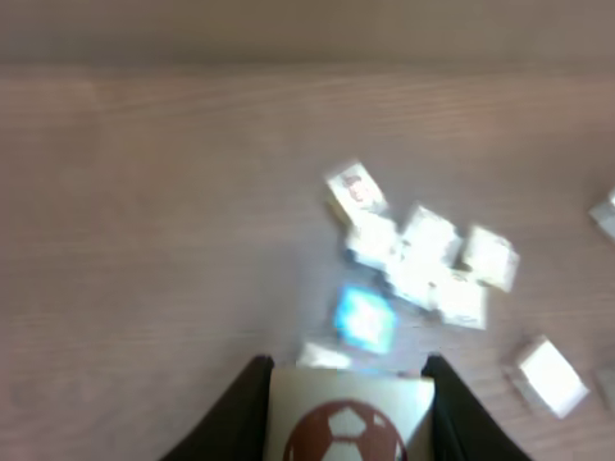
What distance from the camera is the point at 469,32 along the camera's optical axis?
0.334 meters

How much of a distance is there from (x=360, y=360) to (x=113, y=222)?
210 mm

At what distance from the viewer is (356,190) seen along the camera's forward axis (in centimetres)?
29.8

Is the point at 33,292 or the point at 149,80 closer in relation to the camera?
the point at 33,292

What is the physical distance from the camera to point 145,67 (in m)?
0.364

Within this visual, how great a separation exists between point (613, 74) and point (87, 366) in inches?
19.77

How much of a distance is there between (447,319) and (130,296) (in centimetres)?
22.5

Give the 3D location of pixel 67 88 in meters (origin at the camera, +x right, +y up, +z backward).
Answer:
(-0.197, 0.117, -0.356)

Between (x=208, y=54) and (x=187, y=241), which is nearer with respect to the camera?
(x=187, y=241)

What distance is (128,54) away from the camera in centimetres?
36.5

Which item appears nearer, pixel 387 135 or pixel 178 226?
pixel 178 226

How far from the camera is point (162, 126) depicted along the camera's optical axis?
34.7cm

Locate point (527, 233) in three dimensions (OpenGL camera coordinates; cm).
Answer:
(17.7, -0.3, -32.1)

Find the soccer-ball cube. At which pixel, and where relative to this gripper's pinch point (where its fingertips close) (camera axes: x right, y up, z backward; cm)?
(344, 423), offset (0.1, -0.4, 1.4)

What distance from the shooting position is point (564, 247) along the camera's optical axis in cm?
31.8

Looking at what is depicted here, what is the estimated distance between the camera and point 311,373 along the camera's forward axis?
8.8 cm

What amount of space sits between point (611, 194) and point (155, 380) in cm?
38.6

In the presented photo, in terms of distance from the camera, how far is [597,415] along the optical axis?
0.282m
